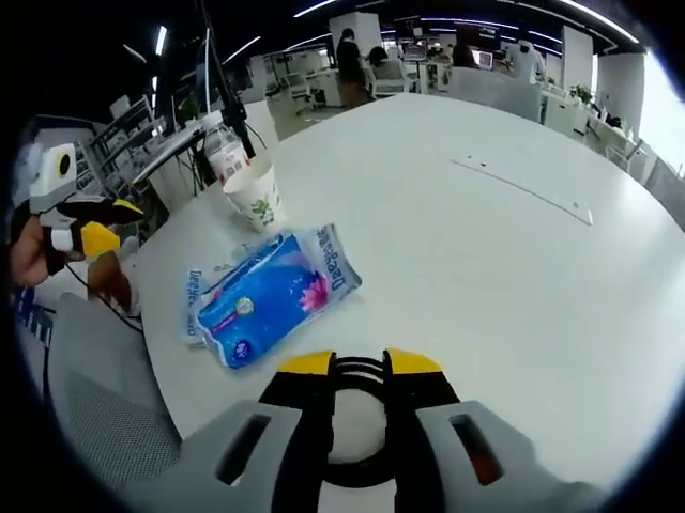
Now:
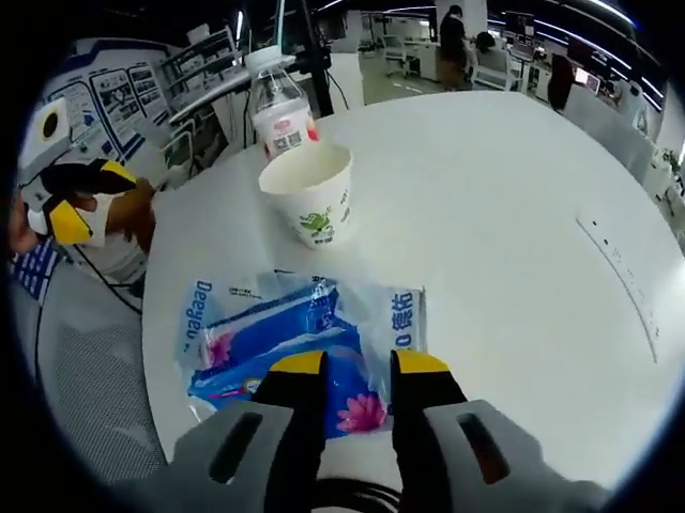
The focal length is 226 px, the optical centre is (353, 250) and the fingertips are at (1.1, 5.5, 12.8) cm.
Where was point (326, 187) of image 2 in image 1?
[263, 180]
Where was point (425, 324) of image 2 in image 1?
[339, 242]
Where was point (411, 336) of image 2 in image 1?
[331, 246]
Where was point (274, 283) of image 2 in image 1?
[243, 253]
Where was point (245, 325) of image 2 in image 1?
[230, 277]
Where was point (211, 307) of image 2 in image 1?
[203, 284]
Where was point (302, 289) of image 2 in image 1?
[261, 246]
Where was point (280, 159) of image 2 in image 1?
[233, 177]
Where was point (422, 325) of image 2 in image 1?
[337, 243]
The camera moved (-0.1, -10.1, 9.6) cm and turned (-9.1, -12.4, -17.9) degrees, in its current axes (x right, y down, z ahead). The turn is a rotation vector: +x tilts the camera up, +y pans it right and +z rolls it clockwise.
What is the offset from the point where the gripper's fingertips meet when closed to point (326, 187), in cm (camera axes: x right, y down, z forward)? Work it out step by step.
Match in image 1: (263, 180)
Lens distortion: too large to triangulate
Depth by eye ≈ 14.8 cm
Right of the camera ≈ -1.8 cm
Down from the camera ≈ -4.3 cm
Offset = (right, down, depth) − fingertips = (-1.8, -4.3, 14.8) − (1.1, 5.5, 12.8) = (-2.9, -9.8, 2.0) cm
Would the fingertips close on that exact spot? no
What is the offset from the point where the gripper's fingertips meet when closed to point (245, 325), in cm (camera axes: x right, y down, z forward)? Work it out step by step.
Match in image 1: (230, 277)
Lens distortion: too large to triangulate
Depth by eye ≈ 15.3 cm
Right of the camera ≈ -8.3 cm
Down from the camera ≈ 5.8 cm
Offset = (right, down, depth) − fingertips = (-8.3, 5.8, 15.3) − (1.1, 5.5, 12.8) = (-9.4, 0.3, 2.5) cm
Would the fingertips close on that exact spot? no
